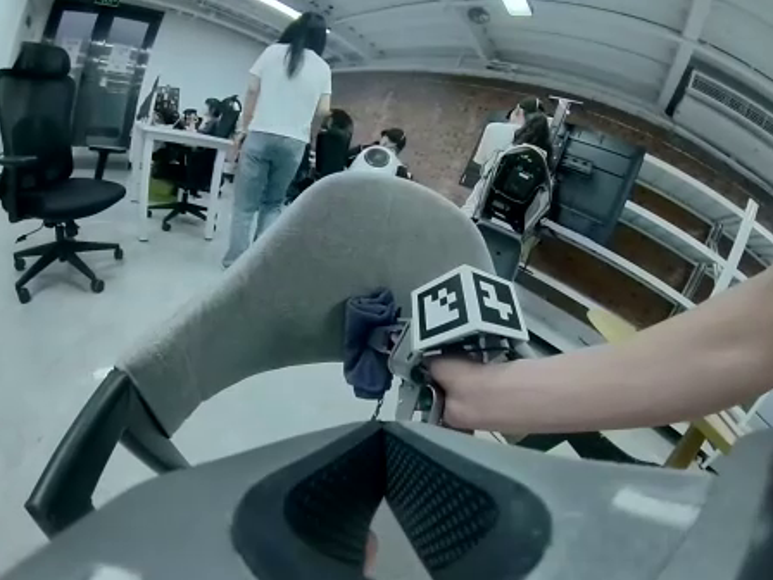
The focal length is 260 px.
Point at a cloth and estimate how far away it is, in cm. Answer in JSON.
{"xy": [366, 371], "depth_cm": 34.9}
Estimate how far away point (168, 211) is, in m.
1.94
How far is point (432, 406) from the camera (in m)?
0.23
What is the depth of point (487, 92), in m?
2.50
